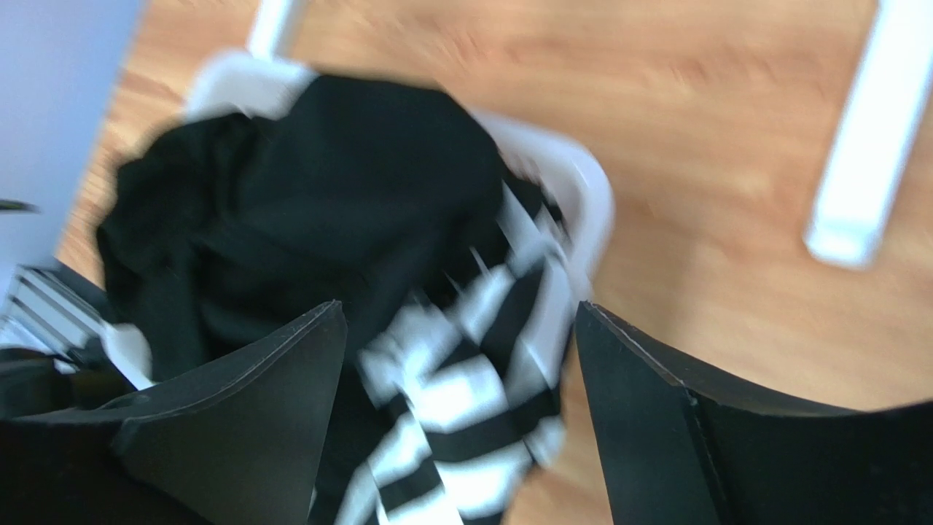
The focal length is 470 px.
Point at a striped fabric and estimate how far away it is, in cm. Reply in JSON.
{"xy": [461, 363], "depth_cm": 21.0}
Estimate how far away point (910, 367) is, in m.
0.25
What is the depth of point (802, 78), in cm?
28.9
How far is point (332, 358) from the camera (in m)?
0.14
